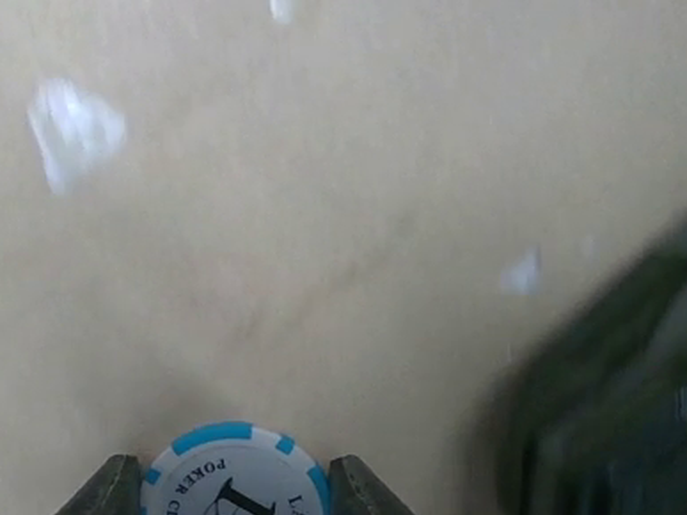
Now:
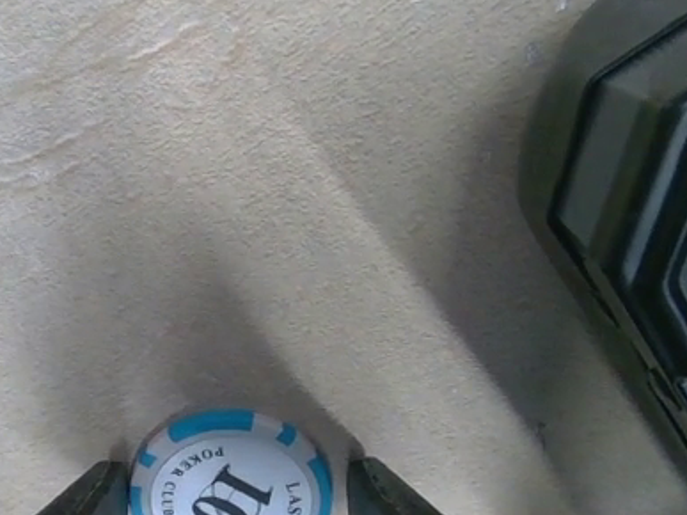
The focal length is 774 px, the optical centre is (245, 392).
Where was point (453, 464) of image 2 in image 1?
out of view
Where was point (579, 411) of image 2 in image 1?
out of view
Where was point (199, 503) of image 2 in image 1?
moved
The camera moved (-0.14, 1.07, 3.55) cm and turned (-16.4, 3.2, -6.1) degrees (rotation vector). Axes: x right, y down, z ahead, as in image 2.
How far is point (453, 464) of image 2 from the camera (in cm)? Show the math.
In image 1: out of view, so can't triangulate
Depth by eye ~ 14.8 cm
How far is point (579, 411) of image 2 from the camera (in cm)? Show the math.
In image 1: out of view, so can't triangulate
Depth by eye ~ 14.2 cm
